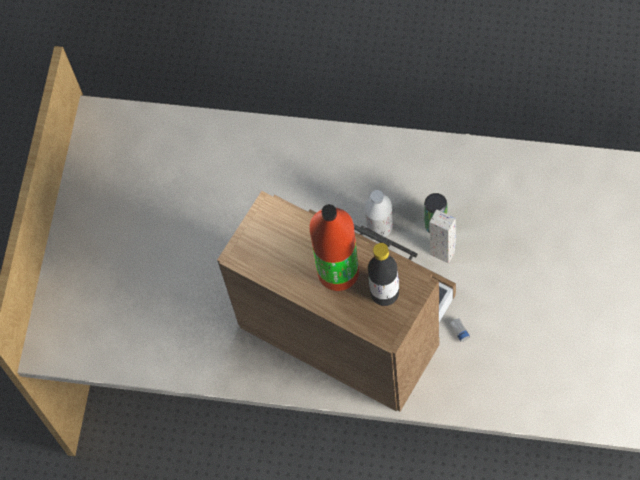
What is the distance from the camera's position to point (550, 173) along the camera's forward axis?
13.232 ft

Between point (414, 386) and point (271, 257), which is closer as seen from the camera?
point (271, 257)

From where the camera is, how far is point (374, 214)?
3883 mm

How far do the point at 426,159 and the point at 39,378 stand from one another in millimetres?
1059

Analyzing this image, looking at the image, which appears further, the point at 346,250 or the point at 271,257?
the point at 271,257

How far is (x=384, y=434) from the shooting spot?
4509 mm

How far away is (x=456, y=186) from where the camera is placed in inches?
158.92

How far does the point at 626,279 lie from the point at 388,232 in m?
0.566

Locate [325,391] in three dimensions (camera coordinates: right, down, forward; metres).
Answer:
(0.013, 0.347, 3.857)

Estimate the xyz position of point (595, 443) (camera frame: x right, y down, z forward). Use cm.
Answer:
(61.7, 45.6, 376.8)

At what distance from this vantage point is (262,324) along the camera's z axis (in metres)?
3.800

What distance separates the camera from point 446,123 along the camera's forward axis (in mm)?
4861

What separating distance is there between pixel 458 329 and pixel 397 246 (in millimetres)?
241

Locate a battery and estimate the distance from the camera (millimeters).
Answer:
[460,330], 3865 millimeters

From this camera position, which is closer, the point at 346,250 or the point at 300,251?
the point at 346,250

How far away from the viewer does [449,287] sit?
3849mm

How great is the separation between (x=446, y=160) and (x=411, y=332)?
688 millimetres

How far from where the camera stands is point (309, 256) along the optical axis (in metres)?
3.555
